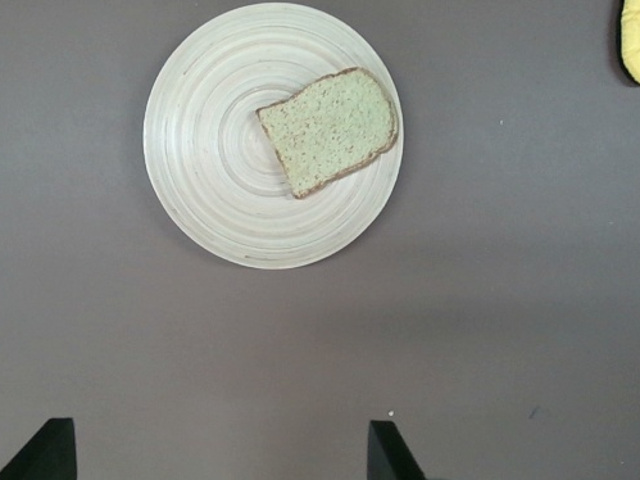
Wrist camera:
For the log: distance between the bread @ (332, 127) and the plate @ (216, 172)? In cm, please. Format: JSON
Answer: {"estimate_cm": 15.0}
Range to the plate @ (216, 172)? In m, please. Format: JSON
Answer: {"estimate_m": 0.612}
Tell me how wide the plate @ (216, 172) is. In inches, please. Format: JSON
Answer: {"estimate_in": 11.9}
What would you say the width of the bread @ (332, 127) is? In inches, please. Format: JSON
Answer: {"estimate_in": 5.6}
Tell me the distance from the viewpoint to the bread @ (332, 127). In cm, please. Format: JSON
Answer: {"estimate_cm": 57.3}
